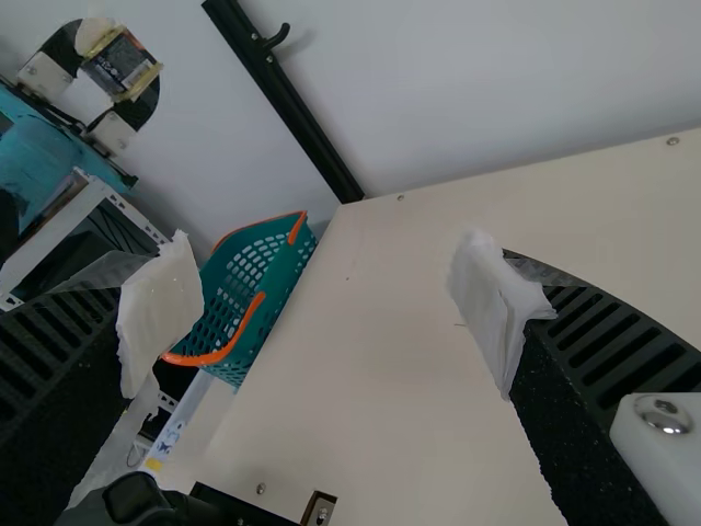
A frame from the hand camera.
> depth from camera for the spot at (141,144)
1182 mm.
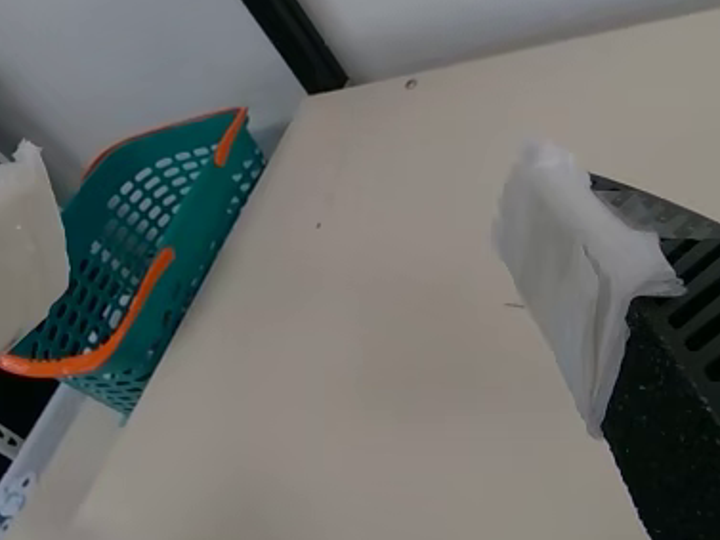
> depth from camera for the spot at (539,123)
695 mm.
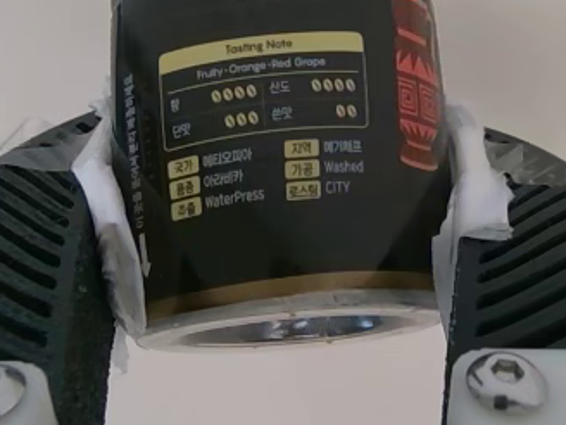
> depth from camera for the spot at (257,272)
96 mm.
